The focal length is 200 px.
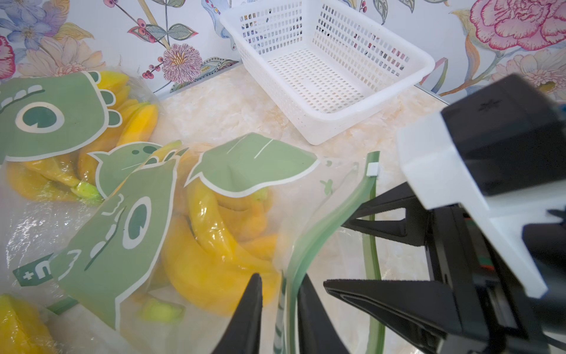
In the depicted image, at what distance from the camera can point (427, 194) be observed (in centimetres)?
8.0

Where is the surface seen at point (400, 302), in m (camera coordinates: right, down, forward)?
(0.065, 0.066, 0.107)

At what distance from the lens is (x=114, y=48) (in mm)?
346

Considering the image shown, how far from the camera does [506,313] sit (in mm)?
93

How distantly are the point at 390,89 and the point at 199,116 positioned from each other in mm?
342

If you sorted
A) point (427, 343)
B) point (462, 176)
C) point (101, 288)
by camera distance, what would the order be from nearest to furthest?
point (462, 176)
point (427, 343)
point (101, 288)

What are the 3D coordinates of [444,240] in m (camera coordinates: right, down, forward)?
(0.099, 0.039, 0.119)

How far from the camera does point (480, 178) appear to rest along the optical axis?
6.9 cm

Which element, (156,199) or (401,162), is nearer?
(401,162)

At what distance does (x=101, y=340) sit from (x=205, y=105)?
36.5cm

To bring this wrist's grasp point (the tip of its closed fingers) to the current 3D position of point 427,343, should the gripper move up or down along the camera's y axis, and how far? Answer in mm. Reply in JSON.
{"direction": "down", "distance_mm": 35}

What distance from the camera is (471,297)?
0.098m

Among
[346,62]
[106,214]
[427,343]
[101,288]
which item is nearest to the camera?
[427,343]

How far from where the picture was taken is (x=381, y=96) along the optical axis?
11.27 inches

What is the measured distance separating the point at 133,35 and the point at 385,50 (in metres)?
0.462

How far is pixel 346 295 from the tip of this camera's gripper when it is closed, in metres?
0.062

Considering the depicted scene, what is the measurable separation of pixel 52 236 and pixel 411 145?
42.8cm

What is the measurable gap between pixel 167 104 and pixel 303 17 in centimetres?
38.1

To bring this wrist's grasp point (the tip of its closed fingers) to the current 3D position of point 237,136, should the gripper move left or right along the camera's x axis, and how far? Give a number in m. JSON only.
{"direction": "left", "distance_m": 0.082}

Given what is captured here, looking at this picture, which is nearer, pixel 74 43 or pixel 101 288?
pixel 101 288

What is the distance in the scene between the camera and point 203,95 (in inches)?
16.96

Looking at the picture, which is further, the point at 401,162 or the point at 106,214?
the point at 106,214

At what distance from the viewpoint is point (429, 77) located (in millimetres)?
508

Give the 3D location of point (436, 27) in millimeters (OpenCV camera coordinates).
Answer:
(356, -308, 451)

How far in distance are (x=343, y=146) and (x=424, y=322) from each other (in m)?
0.298

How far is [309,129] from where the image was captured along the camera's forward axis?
32.7 cm

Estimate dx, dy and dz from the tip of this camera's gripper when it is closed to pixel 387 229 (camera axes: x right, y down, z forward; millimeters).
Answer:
(91, -5, 74)
